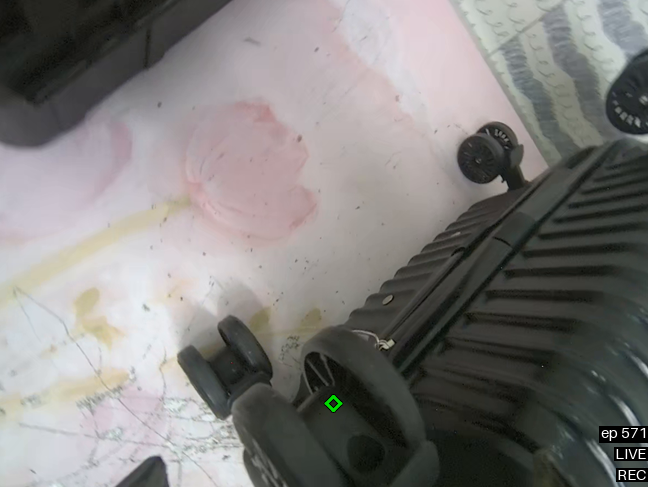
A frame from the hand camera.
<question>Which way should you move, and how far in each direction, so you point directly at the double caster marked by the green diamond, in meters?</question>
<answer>0.006 metres to the left, 0.002 metres up</answer>
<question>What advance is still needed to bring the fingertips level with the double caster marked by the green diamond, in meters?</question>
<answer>Approximately 0.022 metres</answer>
